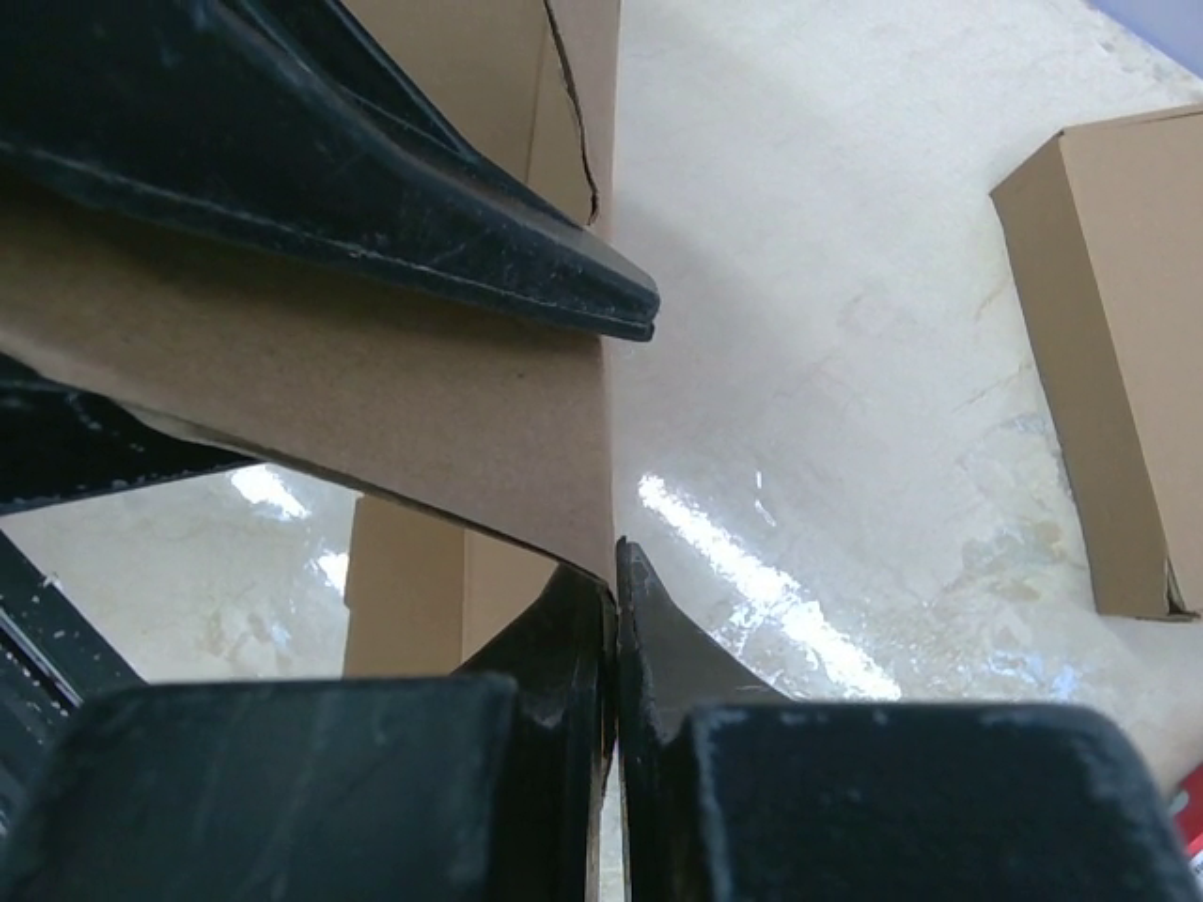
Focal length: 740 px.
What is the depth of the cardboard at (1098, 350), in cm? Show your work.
Physical size ≈ 26.1 cm
Edge pixels: (1098, 124), (1098, 609)
Apparent size = 609 - 124 = 485 px
Depth = focal length · physical size / apparent size = 740 · 26.1 / 485 = 39.8 cm
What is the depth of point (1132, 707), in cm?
40.0
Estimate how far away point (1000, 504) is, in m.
0.42
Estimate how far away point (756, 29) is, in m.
0.47
